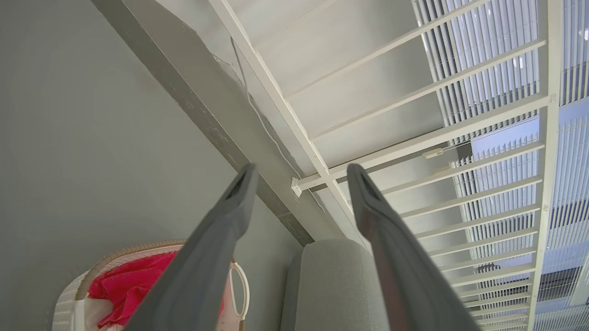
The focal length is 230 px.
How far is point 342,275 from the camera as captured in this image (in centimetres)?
68.9

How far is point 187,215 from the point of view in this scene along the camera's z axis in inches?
23.10

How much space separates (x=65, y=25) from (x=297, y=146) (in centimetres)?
91.0

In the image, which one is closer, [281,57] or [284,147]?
[281,57]

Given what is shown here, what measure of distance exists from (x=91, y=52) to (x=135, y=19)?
0.14 meters

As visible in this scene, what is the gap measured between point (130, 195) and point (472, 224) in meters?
1.41

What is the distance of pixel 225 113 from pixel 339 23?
1.814 feet

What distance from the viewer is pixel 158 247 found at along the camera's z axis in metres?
0.36

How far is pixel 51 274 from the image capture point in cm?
32.7

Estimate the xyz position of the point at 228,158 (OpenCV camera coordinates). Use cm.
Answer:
(-22.9, 0.3, 80.1)

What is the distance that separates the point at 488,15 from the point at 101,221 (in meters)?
1.14

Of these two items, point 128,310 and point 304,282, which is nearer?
point 128,310

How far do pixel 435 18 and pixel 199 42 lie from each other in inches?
31.28

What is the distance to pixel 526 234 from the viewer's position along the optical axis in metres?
1.04

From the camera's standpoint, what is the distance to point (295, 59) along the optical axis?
37.44 inches

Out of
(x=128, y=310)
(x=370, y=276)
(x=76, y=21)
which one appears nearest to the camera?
(x=128, y=310)

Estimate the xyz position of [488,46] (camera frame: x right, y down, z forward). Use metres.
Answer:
(0.637, -0.364, 0.705)

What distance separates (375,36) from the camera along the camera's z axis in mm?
868

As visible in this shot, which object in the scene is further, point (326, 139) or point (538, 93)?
point (326, 139)

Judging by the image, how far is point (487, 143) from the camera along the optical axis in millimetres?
880

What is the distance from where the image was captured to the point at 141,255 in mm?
383

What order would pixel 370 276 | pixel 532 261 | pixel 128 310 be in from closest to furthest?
pixel 128 310
pixel 370 276
pixel 532 261

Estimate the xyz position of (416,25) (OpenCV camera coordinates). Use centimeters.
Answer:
(46.1, -49.7, 82.8)
